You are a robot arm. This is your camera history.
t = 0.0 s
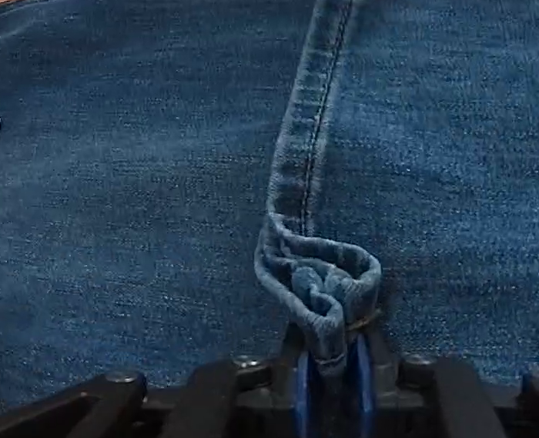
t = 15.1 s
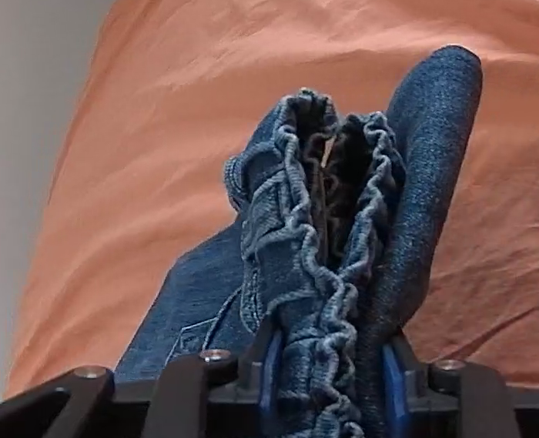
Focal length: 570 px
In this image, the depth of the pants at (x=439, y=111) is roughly 148 millimeters.
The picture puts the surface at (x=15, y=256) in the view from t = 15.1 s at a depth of 1347 millimeters.
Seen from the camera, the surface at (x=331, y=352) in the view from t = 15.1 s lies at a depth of 115 millimeters.
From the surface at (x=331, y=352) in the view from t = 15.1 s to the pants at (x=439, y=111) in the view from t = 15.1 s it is 73 millimeters.
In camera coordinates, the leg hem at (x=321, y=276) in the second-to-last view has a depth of 150 millimeters.
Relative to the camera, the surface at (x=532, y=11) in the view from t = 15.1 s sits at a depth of 280 millimeters.
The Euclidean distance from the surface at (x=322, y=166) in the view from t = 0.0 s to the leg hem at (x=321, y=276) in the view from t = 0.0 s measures 53 millimeters.
